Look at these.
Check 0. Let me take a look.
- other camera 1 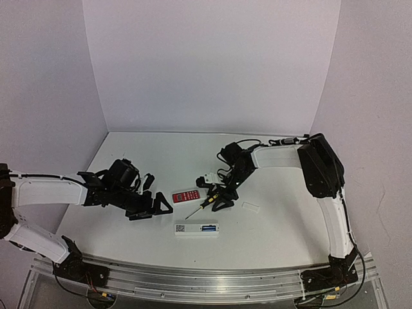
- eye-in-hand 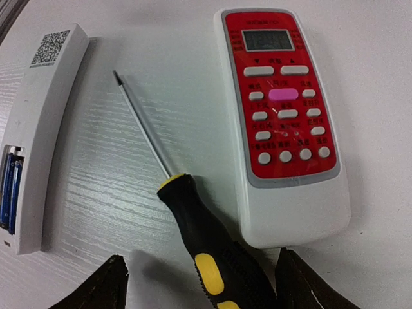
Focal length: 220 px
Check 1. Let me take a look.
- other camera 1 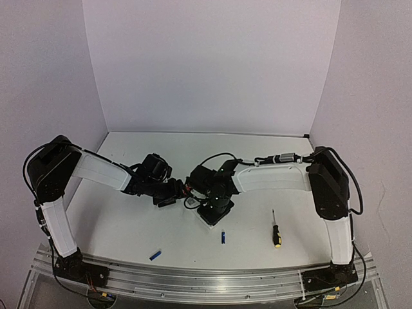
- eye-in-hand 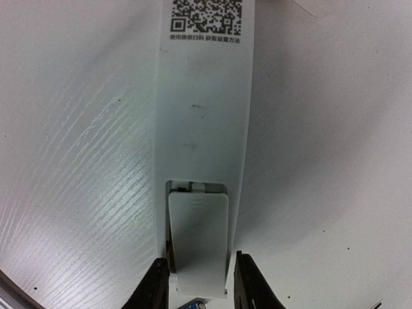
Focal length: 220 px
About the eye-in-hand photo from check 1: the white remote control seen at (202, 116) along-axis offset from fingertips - 1.5 centimeters.
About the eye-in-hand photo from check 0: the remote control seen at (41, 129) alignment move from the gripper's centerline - 8.9 centimeters to the left; 5.6 centimeters up.
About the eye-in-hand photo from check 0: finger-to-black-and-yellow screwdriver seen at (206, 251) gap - 1.8 centimeters.
